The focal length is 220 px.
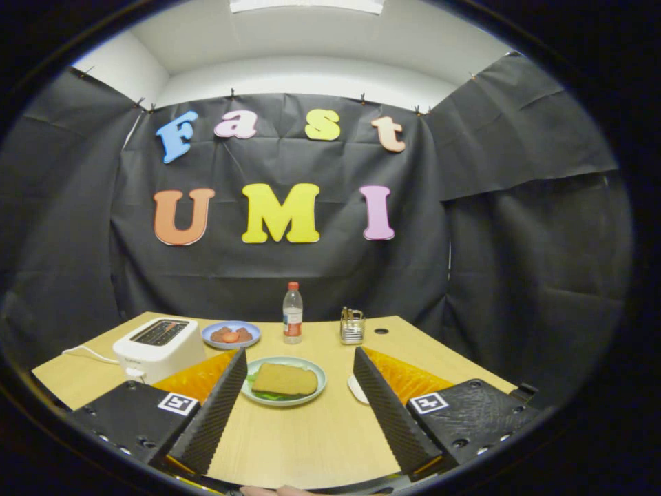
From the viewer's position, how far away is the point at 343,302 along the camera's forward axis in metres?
1.035

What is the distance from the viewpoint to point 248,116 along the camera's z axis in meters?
0.947

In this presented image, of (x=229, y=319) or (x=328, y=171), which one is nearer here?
(x=229, y=319)

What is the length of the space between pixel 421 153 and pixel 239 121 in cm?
104.6

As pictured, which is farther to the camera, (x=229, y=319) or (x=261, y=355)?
(x=229, y=319)

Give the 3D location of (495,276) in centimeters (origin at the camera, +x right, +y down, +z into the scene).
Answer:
(75.3, 13.9, 78.3)

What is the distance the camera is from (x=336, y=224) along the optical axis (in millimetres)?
1043

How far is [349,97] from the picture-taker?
1061 mm

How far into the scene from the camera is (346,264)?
3.403ft

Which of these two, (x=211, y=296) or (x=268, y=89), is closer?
(x=211, y=296)

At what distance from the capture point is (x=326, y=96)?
3.384 feet

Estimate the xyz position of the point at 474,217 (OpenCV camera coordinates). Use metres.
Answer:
(0.720, -0.176, 0.924)

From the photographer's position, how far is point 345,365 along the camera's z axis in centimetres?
51.6

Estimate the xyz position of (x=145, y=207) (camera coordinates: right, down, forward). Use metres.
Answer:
(-0.902, -0.240, 0.792)

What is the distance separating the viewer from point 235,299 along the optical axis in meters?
0.909

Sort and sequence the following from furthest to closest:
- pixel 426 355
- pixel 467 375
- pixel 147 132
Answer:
pixel 147 132, pixel 426 355, pixel 467 375

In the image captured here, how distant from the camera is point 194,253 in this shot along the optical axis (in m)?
0.870

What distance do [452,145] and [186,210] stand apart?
1459 mm

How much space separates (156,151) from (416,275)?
5.287 ft

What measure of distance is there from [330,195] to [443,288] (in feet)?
2.670

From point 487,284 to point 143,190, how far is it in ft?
5.778

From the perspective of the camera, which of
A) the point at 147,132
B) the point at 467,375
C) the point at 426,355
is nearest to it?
the point at 467,375

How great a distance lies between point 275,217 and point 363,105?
98.5cm
